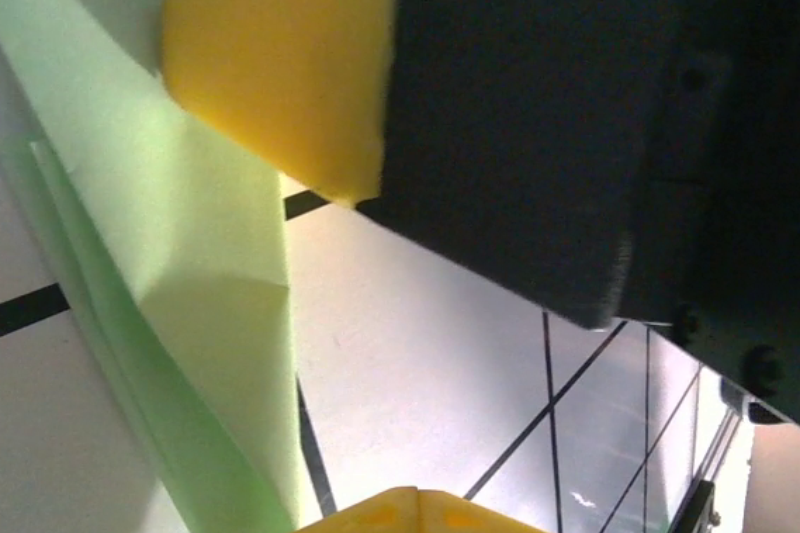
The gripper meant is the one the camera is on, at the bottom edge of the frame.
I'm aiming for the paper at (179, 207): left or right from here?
left
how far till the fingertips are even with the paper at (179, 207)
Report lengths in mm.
15
